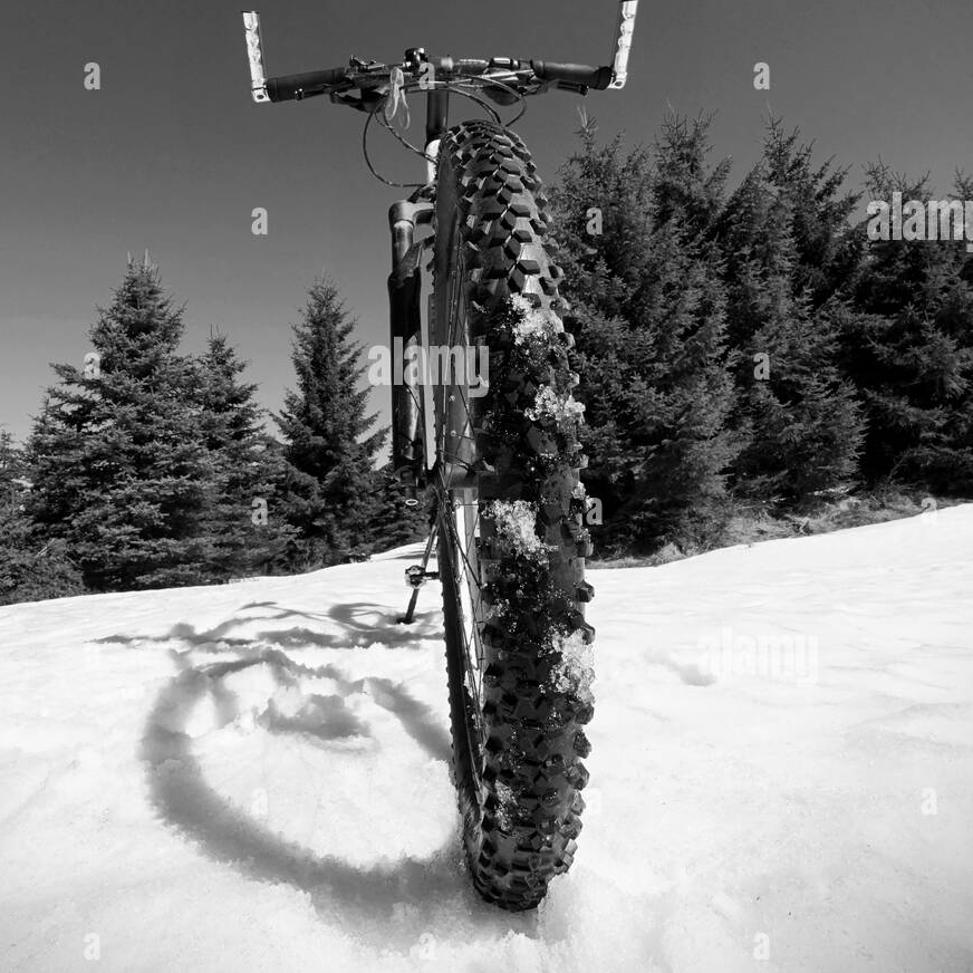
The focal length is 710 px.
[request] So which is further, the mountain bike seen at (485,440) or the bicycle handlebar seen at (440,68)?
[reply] It's the bicycle handlebar.
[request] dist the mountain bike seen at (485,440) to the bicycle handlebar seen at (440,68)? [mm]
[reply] Around 856 mm.
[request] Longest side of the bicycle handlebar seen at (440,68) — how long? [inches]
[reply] 27.9 in or so.
